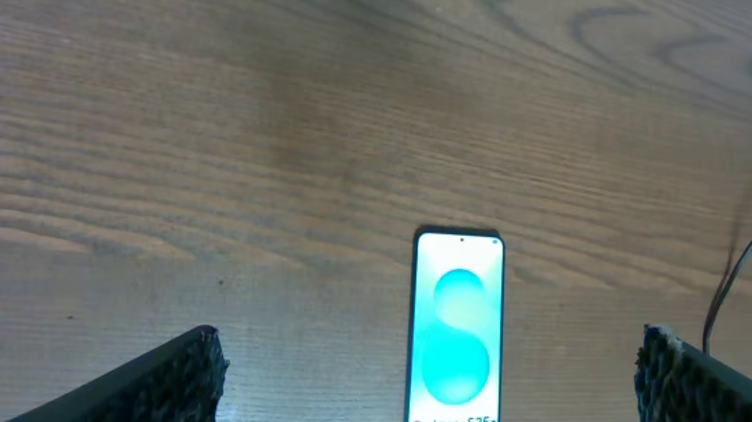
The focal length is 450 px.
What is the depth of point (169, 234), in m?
0.293
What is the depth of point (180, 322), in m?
0.289
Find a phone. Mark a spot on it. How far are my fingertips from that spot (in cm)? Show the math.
Where the fingertips would meet: pixel (435, 357), depth ~ 9.5 cm
Phone: pixel (458, 263), depth ~ 34.9 cm
Forward = object depth - fingertip depth = 34.9 - 9.5 = 25.4 cm
Right of the fingertips ~ 1.5 cm
Down from the fingertips ~ 1.6 cm
Total distance = sqrt(forward**2 + right**2 + down**2) = sqrt(25.4**2 + 1.5**2 + 1.6**2) = 25.5 cm
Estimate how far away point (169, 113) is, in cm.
30.2
